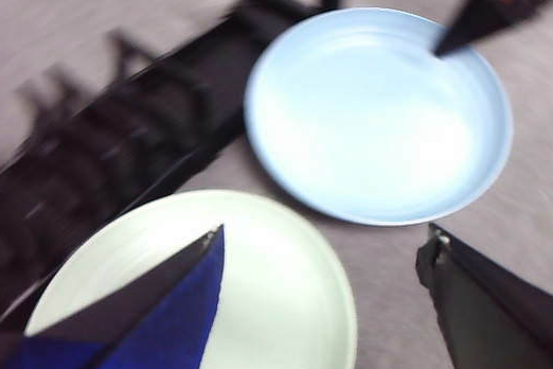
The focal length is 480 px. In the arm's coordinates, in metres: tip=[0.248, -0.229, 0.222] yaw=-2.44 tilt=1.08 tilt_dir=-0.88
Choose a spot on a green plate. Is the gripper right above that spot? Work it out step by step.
Green plate: pixel (255, 303)
Going straight down, the gripper lands: below the image
Gap right in the image ~ -0.047 m
Gap up in the image ~ 0.070 m
Image right, in the arm's axes = (cos(yaw), sin(yaw)) = (cos(-2.44), sin(-2.44)) = (-0.764, -0.645)
Image up, in the arm's axes = (-sin(yaw), cos(yaw)) = (0.645, -0.764)
Move = gap right * image right + gap up * image up = -0.047 * (-0.764, -0.645) + 0.070 * (0.645, -0.764) = (0.081, -0.023) m
New position = tip + move = (0.248, -0.229) + (0.081, -0.023) = (0.329, -0.252) m
Length of the move = sqrt(0.081**2 + (-0.023)**2) = 0.084 m
Lined up (within 0.02 m)? 0.084 >= 0.02, so no
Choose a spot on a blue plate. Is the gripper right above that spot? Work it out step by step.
Blue plate: pixel (376, 111)
Going straight down, the gripper lands: below the image
Gap right in the image ~ 0.049 m
Gap up in the image ~ 0.250 m
Image right, in the arm's axes = (cos(yaw), sin(yaw)) = (cos(-2.44), sin(-2.44)) = (-0.764, -0.645)
Image up, in the arm's axes = (-sin(yaw), cos(yaw)) = (0.645, -0.764)
Move = gap right * image right + gap up * image up = 0.049 * (-0.764, -0.645) + 0.250 * (0.645, -0.764) = (0.124, -0.223) m
New position = tip + move = (0.248, -0.229) + (0.124, -0.223) = (0.372, -0.452) m
Length of the move = sqrt(0.124**2 + (-0.223)**2) = 0.255 m
Lined up (within 0.02 m)? 0.255 >= 0.02, so no
